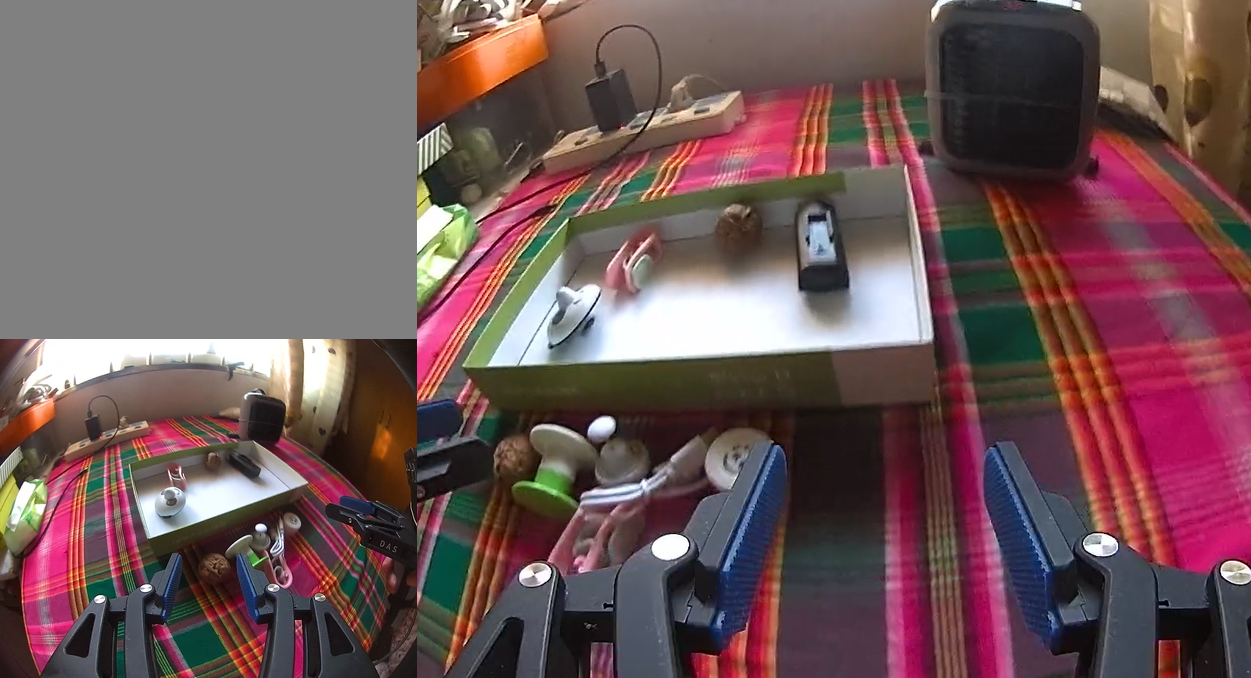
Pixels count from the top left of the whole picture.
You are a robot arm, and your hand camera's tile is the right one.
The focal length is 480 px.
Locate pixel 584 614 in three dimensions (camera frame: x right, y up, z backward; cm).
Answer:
(-4.4, -4.7, -6.5)

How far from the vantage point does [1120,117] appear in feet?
1.327

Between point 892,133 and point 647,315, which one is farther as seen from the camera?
point 892,133

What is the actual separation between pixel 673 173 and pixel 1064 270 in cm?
33.8

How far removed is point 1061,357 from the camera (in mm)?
200

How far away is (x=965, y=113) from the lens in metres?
0.286

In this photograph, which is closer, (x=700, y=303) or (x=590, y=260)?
(x=700, y=303)

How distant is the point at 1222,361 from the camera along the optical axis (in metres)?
0.179

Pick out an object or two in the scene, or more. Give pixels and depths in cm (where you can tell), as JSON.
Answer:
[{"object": "walnut", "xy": [738, 227], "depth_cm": 27.2}, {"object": "dark fan heater", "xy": [1012, 89], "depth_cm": 26.1}, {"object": "tissue pack", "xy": [422, 257]}, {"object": "white round gadget", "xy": [571, 316], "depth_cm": 24.5}, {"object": "pink clip", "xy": [635, 261], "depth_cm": 27.6}, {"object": "black charger", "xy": [607, 100], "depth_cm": 45.7}]

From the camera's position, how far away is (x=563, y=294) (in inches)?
9.75

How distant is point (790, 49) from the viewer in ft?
1.771

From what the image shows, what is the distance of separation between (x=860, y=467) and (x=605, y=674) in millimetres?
130

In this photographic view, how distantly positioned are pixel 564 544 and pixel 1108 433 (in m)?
0.219

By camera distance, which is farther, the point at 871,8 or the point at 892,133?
the point at 871,8

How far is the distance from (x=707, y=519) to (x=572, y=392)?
0.496 feet

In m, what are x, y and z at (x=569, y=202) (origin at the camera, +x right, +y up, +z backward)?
(-0.266, 0.133, -0.414)

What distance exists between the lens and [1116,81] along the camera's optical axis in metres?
0.366

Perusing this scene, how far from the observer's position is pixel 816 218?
0.262 meters
